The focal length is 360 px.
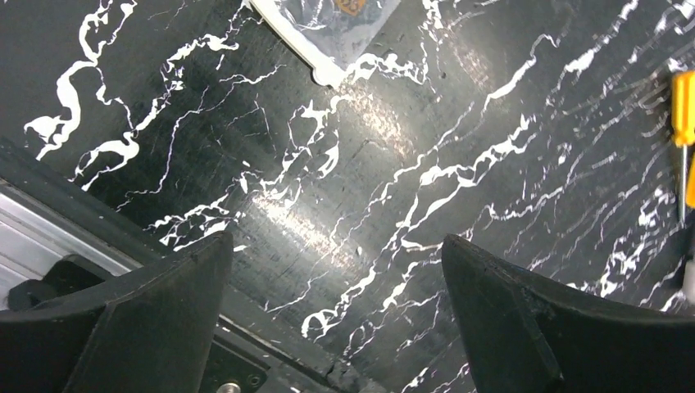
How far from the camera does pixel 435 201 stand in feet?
1.027

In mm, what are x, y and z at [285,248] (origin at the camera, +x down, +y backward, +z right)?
(41, -298, -47)

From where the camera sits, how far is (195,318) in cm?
11.4

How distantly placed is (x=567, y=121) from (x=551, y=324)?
305 millimetres

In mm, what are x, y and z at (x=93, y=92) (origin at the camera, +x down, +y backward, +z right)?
(-73, -238, -168)

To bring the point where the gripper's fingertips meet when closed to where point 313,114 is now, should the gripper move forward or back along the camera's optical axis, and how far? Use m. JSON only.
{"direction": "forward", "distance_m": 0.121}

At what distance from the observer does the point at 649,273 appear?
0.393 meters

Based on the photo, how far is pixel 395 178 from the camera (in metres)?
0.299

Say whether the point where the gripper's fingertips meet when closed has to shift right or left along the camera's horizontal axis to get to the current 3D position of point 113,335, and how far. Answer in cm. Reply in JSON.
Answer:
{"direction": "left", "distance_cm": 4.6}

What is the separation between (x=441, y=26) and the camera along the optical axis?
0.885 ft

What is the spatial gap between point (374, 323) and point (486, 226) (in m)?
0.141

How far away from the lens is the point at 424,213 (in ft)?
1.031

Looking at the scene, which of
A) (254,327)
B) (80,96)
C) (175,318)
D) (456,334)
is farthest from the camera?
(456,334)

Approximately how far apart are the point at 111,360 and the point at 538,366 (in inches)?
3.66

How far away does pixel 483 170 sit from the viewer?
314 mm

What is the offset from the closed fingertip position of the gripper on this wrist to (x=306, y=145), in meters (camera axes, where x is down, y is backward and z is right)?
(-0.060, -0.127, -0.025)

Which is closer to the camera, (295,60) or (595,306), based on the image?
(595,306)

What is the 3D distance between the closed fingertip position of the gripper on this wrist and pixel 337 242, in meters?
0.158

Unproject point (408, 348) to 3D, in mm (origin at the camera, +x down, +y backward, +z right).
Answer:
(150, -356, 68)

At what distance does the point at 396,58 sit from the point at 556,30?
0.141m

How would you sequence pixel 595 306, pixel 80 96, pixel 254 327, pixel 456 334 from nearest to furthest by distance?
pixel 595 306
pixel 80 96
pixel 254 327
pixel 456 334

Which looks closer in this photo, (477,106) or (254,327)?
(477,106)

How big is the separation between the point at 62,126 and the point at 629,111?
0.468 meters

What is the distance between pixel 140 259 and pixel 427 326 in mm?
268

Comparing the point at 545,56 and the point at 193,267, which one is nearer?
the point at 193,267

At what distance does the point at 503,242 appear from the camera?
0.341 metres

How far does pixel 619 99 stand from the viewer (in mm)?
320
